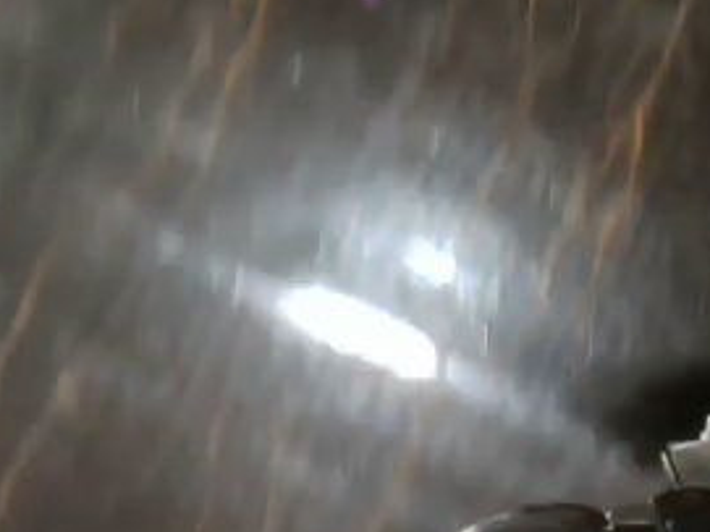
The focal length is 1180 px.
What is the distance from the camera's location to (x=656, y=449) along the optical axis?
1.339 feet

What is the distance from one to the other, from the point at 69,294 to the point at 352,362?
0.104m

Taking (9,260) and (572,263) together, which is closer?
(572,263)

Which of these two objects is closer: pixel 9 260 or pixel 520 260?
pixel 520 260

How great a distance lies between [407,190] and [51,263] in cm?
13.0

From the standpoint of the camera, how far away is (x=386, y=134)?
1.400 feet

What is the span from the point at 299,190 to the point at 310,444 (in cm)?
9.0

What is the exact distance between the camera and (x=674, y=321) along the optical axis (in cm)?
40.7

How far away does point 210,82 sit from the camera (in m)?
0.438

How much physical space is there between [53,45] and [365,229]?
0.431 feet

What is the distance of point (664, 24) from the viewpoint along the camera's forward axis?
41.0 centimetres

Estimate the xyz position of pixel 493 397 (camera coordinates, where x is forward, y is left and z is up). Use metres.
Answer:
(0.418, -0.049, -0.046)

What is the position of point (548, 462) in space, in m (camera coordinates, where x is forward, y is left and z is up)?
(0.414, -0.068, -0.069)

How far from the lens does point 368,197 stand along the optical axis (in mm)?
427

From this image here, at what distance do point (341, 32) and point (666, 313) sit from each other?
15.4 cm

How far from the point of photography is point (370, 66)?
428 mm

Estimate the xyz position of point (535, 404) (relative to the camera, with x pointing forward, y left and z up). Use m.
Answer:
(0.416, -0.063, -0.049)

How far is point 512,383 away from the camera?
0.417 metres

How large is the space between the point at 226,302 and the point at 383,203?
6.6cm

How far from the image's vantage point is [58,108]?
447mm
